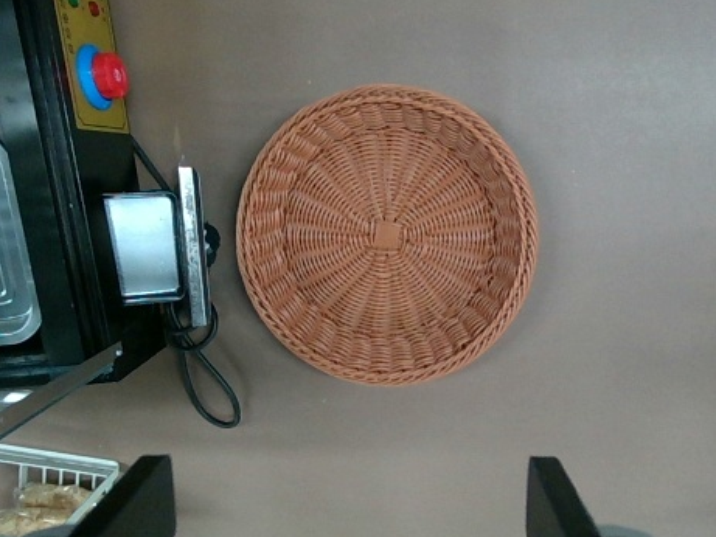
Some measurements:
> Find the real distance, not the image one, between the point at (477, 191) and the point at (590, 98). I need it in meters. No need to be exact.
About 0.15 m.
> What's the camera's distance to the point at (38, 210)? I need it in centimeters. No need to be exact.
About 53 cm.
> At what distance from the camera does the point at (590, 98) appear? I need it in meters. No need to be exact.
About 0.59 m.
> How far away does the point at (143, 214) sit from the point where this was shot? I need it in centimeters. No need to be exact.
About 60 cm.
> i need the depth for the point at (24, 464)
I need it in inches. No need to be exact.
About 28 in.
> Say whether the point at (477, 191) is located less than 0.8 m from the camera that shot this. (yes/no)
Yes.
